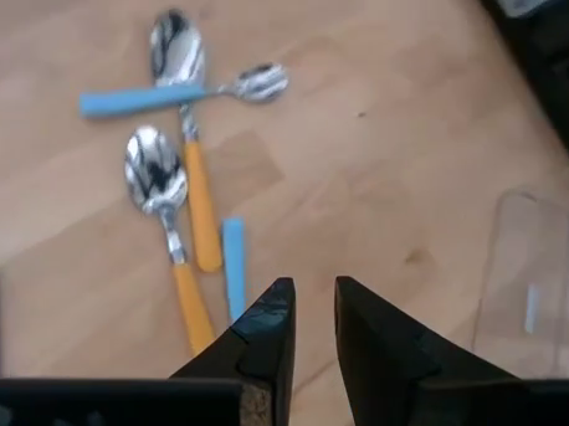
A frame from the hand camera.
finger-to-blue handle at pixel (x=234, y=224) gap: 193 mm
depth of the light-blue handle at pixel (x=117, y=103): 285 mm
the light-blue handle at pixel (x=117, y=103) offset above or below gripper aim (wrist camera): 41 mm up
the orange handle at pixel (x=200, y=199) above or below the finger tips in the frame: above
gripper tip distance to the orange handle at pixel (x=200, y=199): 199 mm
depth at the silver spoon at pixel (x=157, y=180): 278 mm
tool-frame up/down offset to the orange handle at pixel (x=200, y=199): 26 mm down
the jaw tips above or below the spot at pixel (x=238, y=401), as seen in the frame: above
